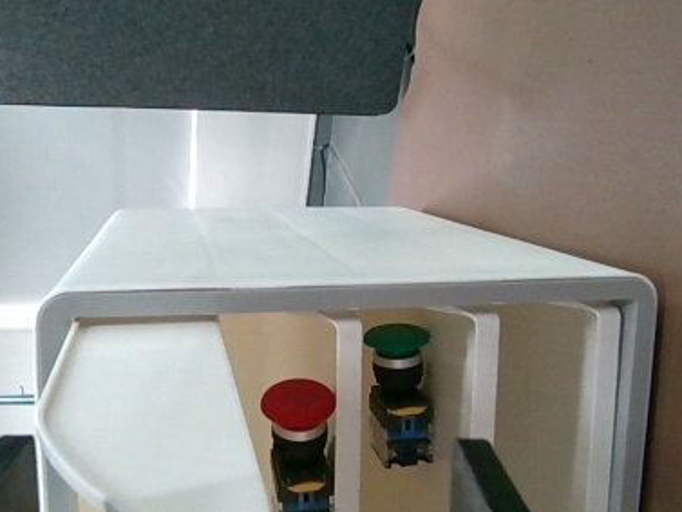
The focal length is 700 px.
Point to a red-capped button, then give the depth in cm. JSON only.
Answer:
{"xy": [299, 427], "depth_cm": 35.8}

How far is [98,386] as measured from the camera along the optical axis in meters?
0.24

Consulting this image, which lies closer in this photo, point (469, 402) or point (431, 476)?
point (469, 402)

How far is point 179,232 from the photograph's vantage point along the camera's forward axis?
0.46 m

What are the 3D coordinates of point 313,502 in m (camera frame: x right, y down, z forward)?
(-0.015, 0.126, 0.369)

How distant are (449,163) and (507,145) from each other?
0.11 metres

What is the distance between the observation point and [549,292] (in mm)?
340

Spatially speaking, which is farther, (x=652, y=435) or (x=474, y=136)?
(x=474, y=136)

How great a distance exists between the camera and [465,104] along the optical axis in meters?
0.59

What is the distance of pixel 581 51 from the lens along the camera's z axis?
424 mm

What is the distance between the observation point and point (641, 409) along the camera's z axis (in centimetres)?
36.4

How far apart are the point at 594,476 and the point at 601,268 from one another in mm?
107

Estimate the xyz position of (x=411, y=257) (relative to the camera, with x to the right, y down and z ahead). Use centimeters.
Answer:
(3.8, 0.0, 38.5)

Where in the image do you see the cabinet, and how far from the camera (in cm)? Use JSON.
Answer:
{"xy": [353, 266], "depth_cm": 35.5}

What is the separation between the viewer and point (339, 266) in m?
0.35

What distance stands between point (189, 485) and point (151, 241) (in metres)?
0.26

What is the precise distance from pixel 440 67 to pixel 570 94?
0.22 metres

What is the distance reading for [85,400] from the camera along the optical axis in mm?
227

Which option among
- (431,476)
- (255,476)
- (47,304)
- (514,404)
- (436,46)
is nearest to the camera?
(255,476)
